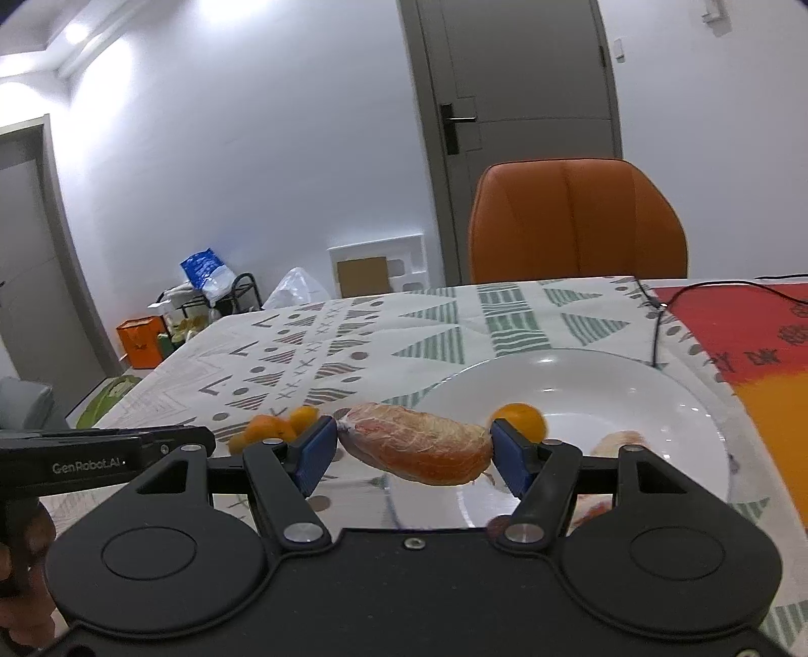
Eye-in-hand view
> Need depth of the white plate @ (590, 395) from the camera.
Close to 25.5 cm.
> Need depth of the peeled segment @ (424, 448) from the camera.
Close to 11.6 cm.
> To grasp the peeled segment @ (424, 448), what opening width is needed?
2.3 cm
